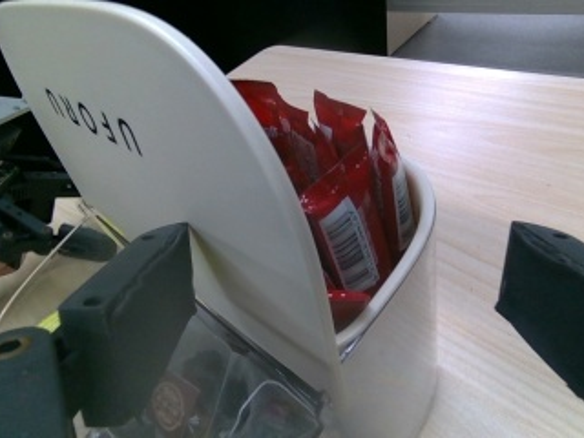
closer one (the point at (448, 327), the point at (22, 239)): The point at (448, 327)
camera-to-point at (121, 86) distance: 0.091 m
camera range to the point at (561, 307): 0.072 m
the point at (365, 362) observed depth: 0.104 m
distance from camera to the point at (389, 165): 0.109 m
